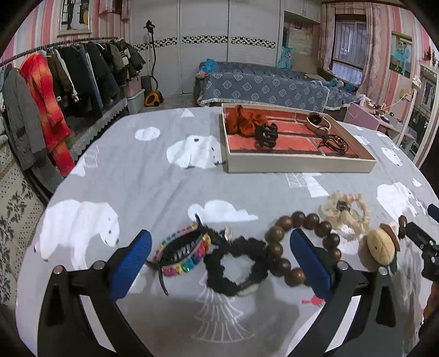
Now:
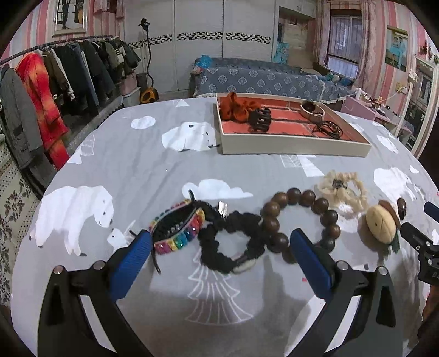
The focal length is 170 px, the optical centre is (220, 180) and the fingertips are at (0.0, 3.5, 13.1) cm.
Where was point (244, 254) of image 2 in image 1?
[248, 278]
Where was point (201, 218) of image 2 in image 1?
[207, 243]
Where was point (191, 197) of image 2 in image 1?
[198, 222]
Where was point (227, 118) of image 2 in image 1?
[233, 132]
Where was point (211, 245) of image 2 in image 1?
[217, 268]
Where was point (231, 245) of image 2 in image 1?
[235, 270]
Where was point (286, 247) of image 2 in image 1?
[288, 272]
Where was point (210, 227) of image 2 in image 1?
[216, 251]
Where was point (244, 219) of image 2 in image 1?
[249, 245]
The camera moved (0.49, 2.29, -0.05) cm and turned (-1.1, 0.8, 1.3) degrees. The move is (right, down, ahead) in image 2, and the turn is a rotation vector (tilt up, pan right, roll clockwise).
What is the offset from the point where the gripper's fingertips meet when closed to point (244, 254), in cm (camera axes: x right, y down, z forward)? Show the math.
Match in image 1: (248, 278)
Lens distortion: too large to triangulate
Depth ~ 14.0 cm
Right of the camera ~ 2.2 cm
Down from the camera ~ 6.6 cm
Offset = (right, down, depth) - fingertips = (2.2, 6.6, 14.0) - (0.0, 3.5, 13.1) = (2.2, 3.1, 0.9) cm
Would closing now pinch that exact spot? no
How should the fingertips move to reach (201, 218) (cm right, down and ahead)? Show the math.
Match in image 1: (207, 243)
Lens distortion: too large to triangulate
Depth ~ 16.3 cm
Right of the camera = (x - centre x) * depth / focal length = (201 - 220) * 16.3 / 170 = -1.8 cm
Down from the camera = (y - centre y) * depth / focal length = (218 - 180) * 16.3 / 170 = 3.6 cm
Offset = (right, down, depth) - fingertips = (-1.8, 3.6, 16.3) - (0.0, 3.5, 13.1) = (-1.8, 0.1, 3.2) cm
Would closing now pinch that exact spot? no
